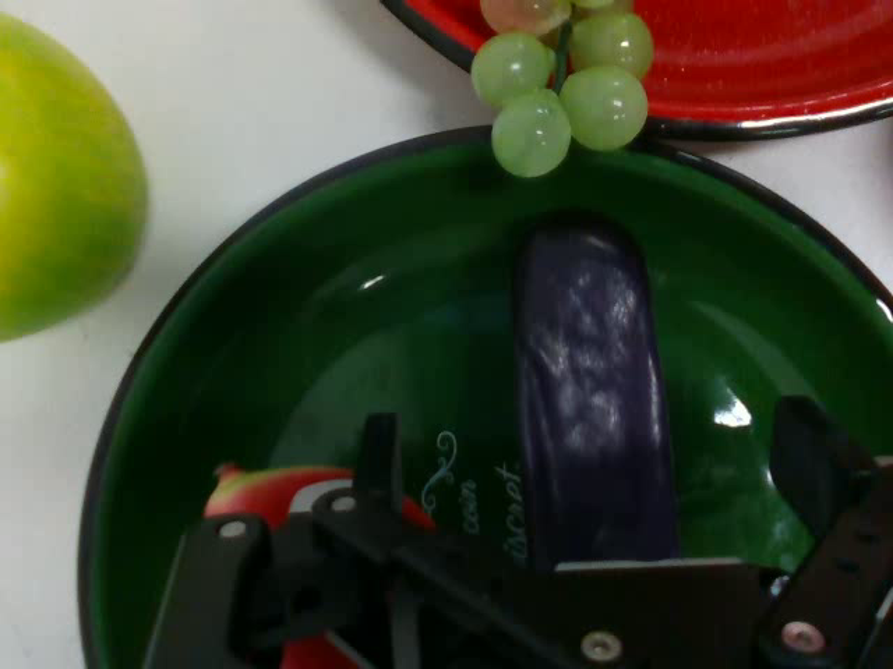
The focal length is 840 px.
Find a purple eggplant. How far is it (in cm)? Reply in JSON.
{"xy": [592, 363], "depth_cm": 20.3}
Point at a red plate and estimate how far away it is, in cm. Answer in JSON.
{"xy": [782, 56], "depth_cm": 23.1}
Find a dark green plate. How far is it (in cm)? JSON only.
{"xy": [279, 321], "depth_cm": 23.1}
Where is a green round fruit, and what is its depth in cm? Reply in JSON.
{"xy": [57, 183], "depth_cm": 18.6}
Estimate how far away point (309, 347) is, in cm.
23.4
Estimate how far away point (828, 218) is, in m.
0.23
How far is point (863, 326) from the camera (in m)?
0.21
